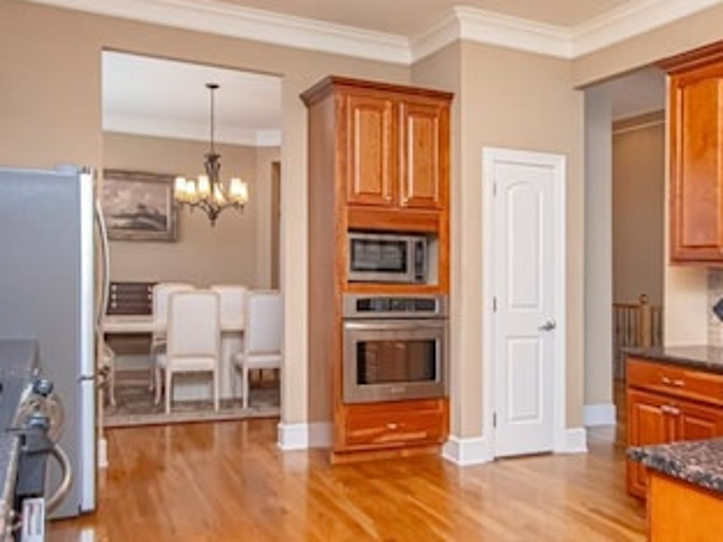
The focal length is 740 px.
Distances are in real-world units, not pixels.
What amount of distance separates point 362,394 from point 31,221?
2111mm

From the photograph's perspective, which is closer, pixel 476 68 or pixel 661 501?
pixel 661 501

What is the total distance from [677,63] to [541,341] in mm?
1973

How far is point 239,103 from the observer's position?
7.61m

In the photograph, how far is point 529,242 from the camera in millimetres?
4843

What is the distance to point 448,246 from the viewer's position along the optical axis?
480 centimetres

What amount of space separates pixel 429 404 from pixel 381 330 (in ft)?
1.98

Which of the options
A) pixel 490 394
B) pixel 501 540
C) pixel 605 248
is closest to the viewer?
pixel 501 540

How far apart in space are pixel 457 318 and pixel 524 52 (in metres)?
1.81

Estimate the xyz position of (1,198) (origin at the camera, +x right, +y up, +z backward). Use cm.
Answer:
(-159, 32, -343)

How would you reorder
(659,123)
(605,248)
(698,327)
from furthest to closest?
1. (659,123)
2. (605,248)
3. (698,327)

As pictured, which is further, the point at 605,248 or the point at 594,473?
the point at 605,248

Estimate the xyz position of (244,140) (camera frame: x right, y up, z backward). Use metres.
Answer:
(-1.39, 1.58, -9.13)

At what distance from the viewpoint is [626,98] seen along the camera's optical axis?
21.3ft

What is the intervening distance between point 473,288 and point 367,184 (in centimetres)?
94

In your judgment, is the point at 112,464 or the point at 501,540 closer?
the point at 501,540

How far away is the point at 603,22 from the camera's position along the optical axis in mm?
4675

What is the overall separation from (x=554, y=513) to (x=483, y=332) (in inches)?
54.3

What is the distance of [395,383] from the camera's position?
466 centimetres

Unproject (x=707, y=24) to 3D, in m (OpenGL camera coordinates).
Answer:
(1.90, 1.35, -3.98)

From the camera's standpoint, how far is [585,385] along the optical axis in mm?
5608

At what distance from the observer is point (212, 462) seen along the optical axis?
15.0 feet

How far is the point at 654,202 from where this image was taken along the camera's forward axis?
756 centimetres
